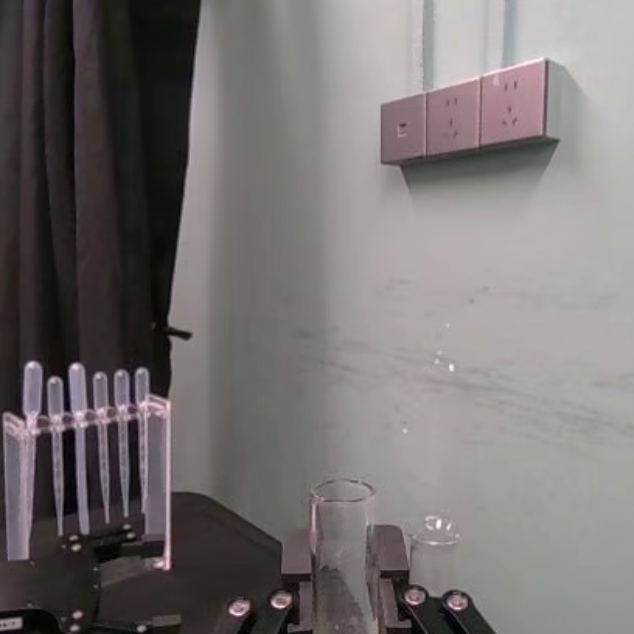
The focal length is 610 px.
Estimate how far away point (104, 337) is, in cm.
95.9
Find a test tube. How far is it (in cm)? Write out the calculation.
Position in the image: (344, 508)
Edge pixels: (313, 575), (379, 574)
Size in pixels = √((379 − 313)² + (575 − 574)²) = 66 px
Actual size ≈ 1.7 cm
Depth = focal length × actual size ÷ size in pixels = 610 × 1.7 ÷ 66 = 15.7 cm
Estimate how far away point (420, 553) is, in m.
0.445
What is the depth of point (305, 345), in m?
1.151
